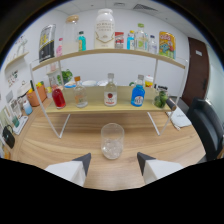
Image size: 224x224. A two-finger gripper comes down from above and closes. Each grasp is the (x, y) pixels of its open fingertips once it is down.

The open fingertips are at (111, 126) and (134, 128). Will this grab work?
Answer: No

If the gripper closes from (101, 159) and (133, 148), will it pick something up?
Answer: No

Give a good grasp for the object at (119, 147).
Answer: [[98, 137], [126, 138]]

